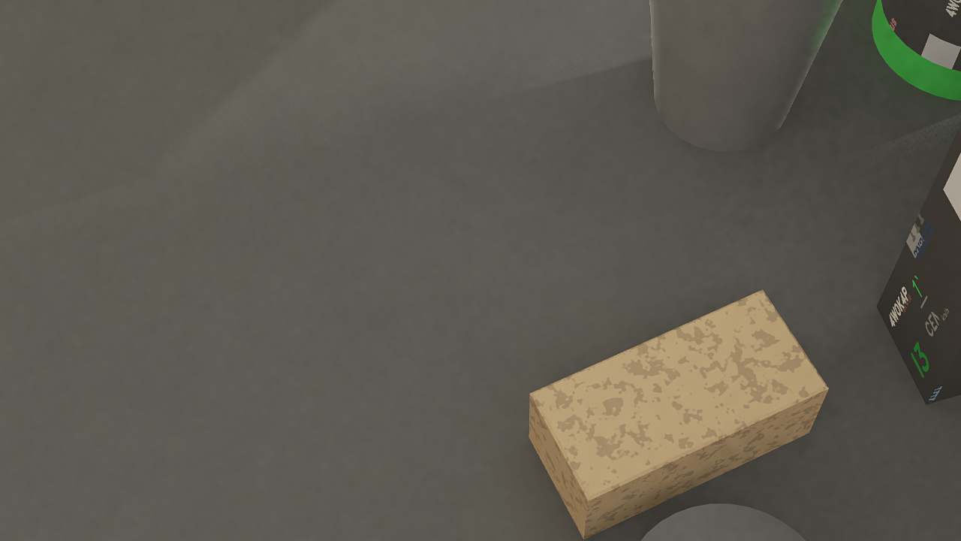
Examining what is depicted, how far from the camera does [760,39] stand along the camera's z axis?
403 millimetres

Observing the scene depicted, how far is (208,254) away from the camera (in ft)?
1.47

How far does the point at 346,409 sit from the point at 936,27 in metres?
0.23

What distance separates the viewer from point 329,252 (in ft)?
1.47

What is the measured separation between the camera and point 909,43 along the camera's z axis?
0.46 metres

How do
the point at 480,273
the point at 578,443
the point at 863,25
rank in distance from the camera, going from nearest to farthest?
the point at 578,443 < the point at 480,273 < the point at 863,25

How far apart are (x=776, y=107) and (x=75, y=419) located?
0.786ft

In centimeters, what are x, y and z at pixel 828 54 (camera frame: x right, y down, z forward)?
(12.1, -7.5, 48.4)

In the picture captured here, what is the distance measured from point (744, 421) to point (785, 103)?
0.12 m

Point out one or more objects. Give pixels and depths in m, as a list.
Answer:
- box [674, 412]: 0.382 m

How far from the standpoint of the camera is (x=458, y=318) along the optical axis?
435 millimetres

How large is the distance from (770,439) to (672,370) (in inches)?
1.49

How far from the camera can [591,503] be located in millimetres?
374

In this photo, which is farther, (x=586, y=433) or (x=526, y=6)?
(x=526, y=6)

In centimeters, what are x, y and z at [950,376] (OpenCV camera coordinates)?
(13.6, 3.1, 40.1)

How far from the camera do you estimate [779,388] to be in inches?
15.15

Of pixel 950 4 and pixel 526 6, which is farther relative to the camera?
pixel 526 6

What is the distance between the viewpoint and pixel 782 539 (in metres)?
0.38
